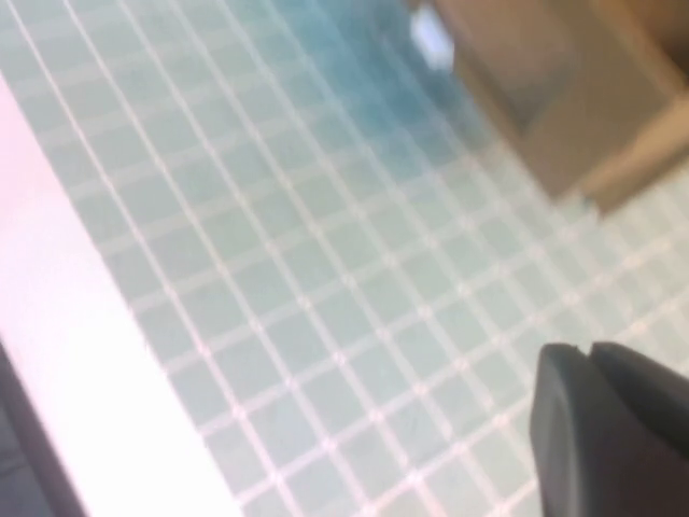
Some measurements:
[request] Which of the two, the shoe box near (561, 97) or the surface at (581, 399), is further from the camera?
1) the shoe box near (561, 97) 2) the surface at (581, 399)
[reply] 1
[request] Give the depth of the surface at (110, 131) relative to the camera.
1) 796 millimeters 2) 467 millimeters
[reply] 2
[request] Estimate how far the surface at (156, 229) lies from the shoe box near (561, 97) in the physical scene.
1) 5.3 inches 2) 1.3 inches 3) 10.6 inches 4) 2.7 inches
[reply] 3
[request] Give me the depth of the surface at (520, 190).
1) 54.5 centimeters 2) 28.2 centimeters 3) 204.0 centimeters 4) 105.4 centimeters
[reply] 1
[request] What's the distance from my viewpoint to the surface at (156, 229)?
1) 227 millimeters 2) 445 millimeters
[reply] 2
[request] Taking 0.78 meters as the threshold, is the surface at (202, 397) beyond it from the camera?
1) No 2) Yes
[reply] 1
